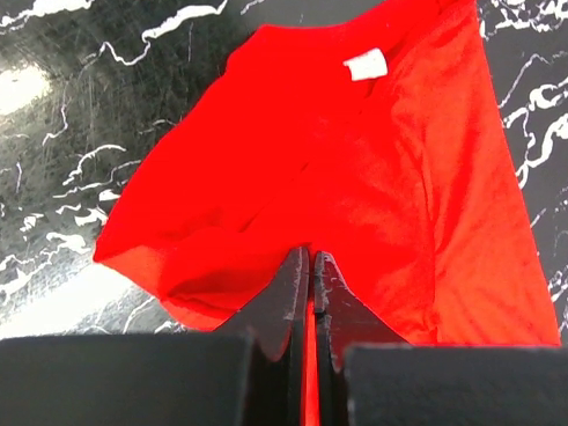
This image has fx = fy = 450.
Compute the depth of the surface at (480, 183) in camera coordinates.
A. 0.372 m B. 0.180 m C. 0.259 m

A. 0.372 m

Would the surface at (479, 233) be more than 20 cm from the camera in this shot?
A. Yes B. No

A. Yes

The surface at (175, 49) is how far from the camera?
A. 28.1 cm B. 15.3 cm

A. 28.1 cm

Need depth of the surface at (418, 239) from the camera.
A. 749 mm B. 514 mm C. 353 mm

C. 353 mm

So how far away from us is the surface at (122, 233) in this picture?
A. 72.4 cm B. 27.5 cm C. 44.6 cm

B. 27.5 cm

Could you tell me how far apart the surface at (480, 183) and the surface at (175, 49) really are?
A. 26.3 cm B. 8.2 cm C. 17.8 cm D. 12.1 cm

A. 26.3 cm

